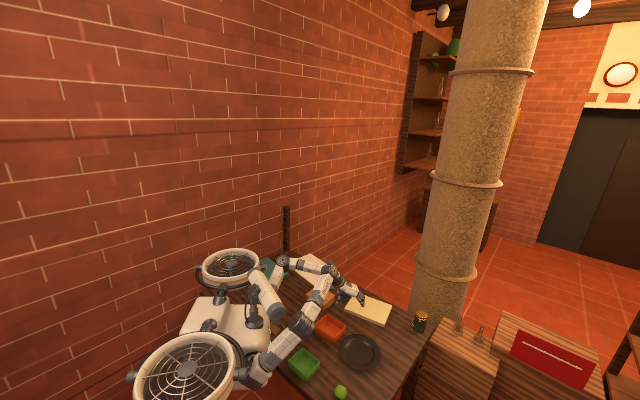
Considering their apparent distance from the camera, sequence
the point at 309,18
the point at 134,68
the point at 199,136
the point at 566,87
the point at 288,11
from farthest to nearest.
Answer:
1. the point at 566,87
2. the point at 309,18
3. the point at 288,11
4. the point at 199,136
5. the point at 134,68

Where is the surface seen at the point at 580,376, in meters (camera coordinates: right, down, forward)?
(1.494, 1.012, 1.543)

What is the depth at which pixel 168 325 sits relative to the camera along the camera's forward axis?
2003 millimetres

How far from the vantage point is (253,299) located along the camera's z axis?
3.627ft

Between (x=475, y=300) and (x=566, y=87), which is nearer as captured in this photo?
(x=475, y=300)

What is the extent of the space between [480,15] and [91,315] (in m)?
2.95

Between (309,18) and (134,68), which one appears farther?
(309,18)

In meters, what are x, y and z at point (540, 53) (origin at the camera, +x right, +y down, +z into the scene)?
(3.408, -2.264, 4.157)

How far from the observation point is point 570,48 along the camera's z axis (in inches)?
155.08

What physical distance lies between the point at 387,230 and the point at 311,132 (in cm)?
277.1

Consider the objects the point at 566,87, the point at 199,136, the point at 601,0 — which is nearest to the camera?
the point at 199,136

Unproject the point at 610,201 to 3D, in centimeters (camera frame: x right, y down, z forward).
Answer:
(456.1, 2.4, 422.3)

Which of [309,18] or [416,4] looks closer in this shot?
[309,18]

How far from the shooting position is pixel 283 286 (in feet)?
7.24

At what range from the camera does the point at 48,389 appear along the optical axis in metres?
1.53

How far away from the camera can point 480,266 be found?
408.9cm

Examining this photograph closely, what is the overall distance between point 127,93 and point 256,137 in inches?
35.11

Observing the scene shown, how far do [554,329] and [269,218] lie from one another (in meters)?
3.32

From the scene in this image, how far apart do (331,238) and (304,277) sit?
1.16 meters

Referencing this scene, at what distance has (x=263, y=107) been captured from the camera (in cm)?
215.3

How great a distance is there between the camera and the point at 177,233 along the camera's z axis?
1877mm

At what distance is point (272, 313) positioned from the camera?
40.26 inches

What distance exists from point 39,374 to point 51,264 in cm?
64.7
